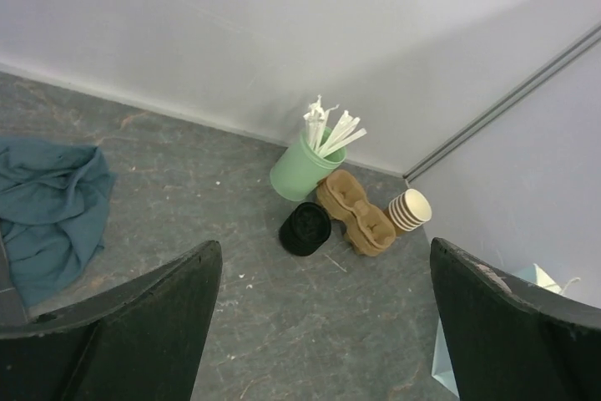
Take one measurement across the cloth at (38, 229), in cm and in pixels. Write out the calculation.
True size ~ 21.5 cm
Opposite edges: (36, 303), (42, 140)
Size in the image = sqrt((42 - 36)**2 + (303 - 140)**2) = 163 px
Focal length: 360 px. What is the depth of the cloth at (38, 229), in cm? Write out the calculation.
Depth = focal length * true size / size in the image = 360 * 21.5 / 163 = 47.5 cm
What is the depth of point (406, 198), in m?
0.860
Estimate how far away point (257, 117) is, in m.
0.853
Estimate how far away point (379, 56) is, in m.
0.783
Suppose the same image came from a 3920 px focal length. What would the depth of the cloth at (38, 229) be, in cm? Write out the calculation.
Depth = focal length * true size / size in the image = 3920 * 21.5 / 163 = 517.1 cm
